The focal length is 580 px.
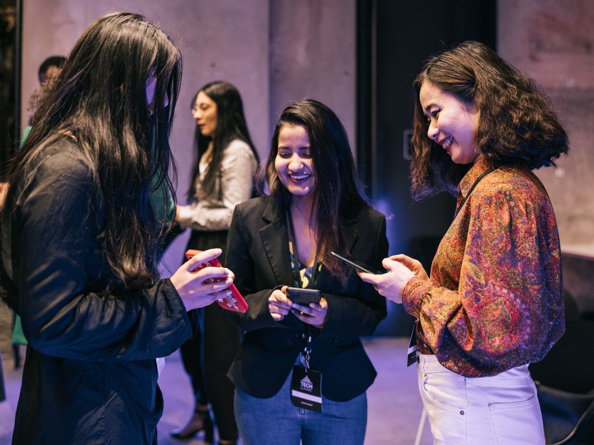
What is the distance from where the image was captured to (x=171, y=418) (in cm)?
367

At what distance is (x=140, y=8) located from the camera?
185 inches

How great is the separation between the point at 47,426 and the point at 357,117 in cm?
457

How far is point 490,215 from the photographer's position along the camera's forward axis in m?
1.35

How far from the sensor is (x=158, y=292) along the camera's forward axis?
51.0 inches

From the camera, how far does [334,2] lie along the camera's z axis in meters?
5.30

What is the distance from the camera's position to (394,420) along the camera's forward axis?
3.64m

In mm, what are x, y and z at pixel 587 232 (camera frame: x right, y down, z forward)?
(2334, 82, 4672)

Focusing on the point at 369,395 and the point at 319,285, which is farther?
the point at 369,395

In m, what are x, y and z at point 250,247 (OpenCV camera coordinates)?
(-0.17, 0.09, 2.07)

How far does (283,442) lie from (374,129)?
3871 millimetres

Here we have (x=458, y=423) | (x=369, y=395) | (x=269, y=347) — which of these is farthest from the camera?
(x=369, y=395)

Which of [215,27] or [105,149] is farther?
[215,27]

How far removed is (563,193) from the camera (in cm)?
465

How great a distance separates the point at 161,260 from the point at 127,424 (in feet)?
2.05

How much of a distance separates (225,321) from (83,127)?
2.02 m

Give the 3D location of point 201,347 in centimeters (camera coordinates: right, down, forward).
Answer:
(-57, 75, 347)

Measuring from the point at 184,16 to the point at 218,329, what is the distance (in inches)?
113

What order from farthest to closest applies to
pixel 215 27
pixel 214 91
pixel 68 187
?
pixel 215 27
pixel 214 91
pixel 68 187

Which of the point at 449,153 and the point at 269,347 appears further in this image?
the point at 269,347

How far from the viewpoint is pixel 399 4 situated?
529 cm

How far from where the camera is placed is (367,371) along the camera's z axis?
1953mm

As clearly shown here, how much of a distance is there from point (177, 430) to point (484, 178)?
2.71m
